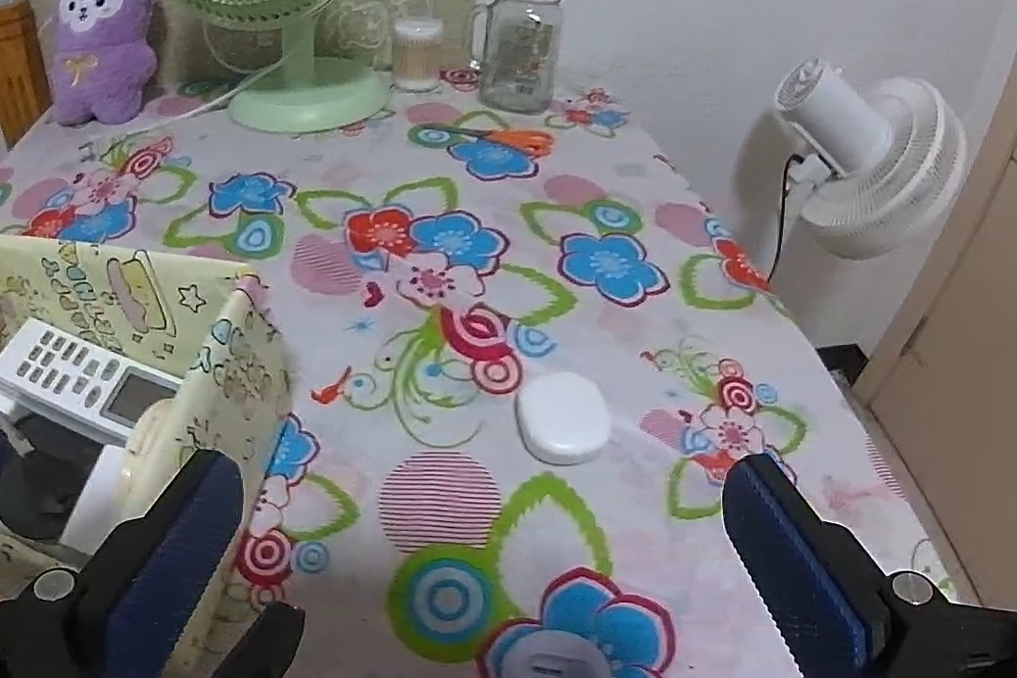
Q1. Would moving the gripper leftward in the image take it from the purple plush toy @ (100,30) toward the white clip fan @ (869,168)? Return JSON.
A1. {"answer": "no"}

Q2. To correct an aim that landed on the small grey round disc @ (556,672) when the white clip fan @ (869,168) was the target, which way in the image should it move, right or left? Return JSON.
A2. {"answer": "right"}

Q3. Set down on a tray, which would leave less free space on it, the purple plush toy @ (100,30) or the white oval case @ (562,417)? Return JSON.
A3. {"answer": "the purple plush toy"}

